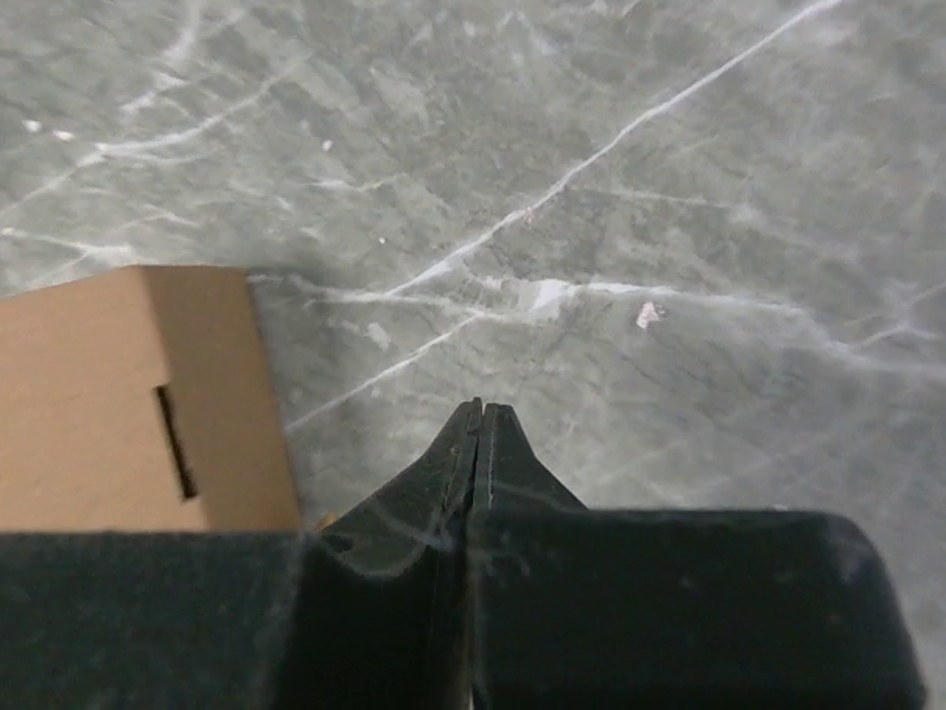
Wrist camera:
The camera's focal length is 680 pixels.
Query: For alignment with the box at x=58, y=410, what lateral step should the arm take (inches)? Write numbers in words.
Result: four inches left
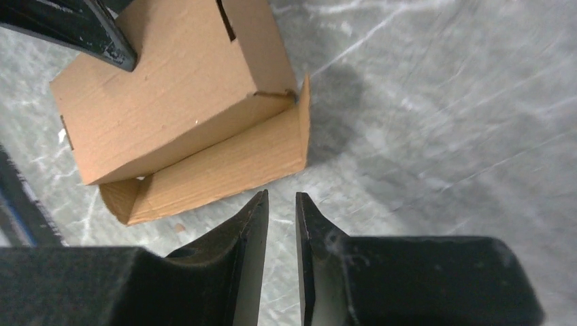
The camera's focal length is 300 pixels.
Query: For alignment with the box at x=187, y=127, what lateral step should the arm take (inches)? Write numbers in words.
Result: two inches left
